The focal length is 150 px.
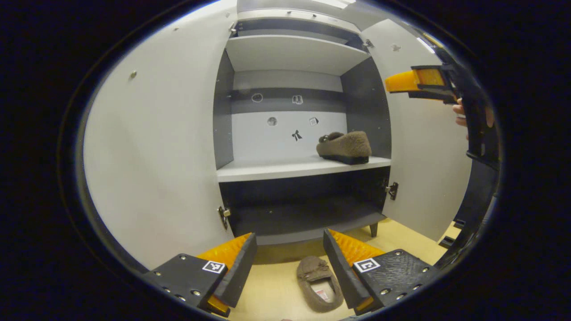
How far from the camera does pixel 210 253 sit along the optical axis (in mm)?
90

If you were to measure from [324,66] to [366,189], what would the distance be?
60.1 centimetres

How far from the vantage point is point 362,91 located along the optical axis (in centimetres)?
42.9

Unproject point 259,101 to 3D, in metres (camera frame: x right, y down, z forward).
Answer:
(-0.104, -0.275, 0.515)

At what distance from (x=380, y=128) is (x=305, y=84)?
14.71 inches

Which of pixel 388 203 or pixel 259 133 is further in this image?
pixel 259 133

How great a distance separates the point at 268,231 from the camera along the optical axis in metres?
0.35

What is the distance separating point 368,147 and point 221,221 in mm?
387

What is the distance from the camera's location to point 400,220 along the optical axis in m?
0.28

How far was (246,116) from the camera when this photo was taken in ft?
1.71

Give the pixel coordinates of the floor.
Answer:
(274, 288)

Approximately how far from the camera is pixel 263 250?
1.300ft

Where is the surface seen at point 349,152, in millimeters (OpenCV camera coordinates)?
(145, -25, 297)

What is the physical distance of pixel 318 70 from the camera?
1.660ft

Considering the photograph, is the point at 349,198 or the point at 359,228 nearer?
the point at 359,228

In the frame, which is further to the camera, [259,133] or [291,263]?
[259,133]

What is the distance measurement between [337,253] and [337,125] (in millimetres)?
595

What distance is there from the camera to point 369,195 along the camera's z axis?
446mm
